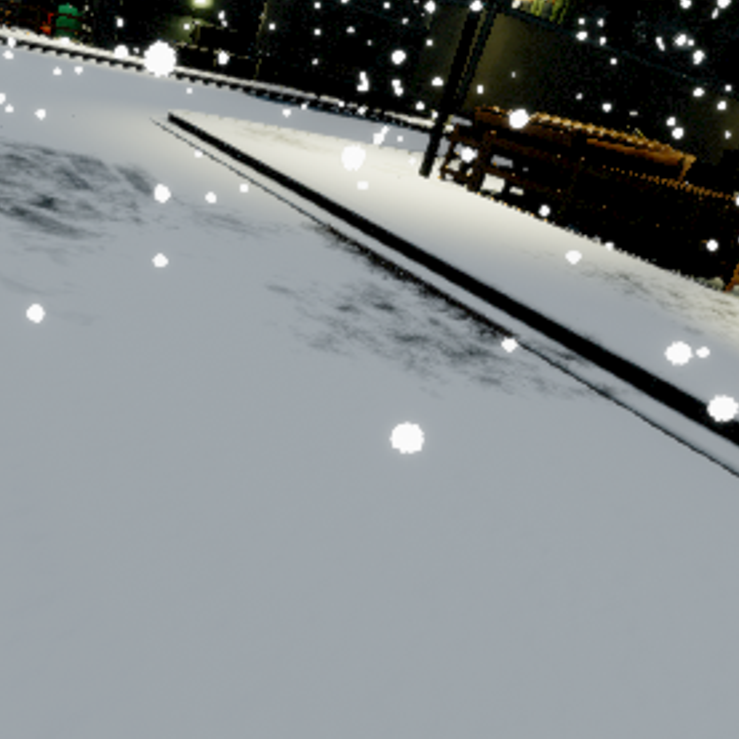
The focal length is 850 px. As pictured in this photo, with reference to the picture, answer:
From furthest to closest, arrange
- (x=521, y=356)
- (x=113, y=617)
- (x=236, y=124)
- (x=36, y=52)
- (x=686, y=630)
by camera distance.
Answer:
(x=36, y=52) > (x=236, y=124) > (x=521, y=356) > (x=686, y=630) > (x=113, y=617)

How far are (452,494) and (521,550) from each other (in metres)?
0.57

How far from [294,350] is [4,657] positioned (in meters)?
4.32

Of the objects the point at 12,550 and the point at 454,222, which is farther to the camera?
the point at 454,222

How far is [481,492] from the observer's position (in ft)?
17.8

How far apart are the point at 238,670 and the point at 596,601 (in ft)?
7.02

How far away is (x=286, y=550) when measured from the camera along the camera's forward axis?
4.11 m

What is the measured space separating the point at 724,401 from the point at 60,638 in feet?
14.3

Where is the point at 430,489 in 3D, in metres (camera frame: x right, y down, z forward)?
(0.32, 0.73, 5.24)

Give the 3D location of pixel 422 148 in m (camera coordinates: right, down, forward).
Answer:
(1.50, -7.35, 29.97)

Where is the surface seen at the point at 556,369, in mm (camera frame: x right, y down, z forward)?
(1649, 23, 8525)

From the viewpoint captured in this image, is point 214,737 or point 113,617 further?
point 113,617

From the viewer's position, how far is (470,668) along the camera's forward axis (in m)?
3.71

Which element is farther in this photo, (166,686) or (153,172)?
(153,172)

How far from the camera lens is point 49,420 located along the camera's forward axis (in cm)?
460

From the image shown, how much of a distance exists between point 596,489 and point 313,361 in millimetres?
2243

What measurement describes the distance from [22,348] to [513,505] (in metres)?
3.30

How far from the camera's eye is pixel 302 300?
8432 millimetres

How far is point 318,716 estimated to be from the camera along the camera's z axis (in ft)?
10.3

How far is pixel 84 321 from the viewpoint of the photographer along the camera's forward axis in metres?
6.22

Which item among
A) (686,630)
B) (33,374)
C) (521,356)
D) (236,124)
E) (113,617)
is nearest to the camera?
(113,617)

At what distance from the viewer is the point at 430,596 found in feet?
13.6

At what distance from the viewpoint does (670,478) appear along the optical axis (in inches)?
260
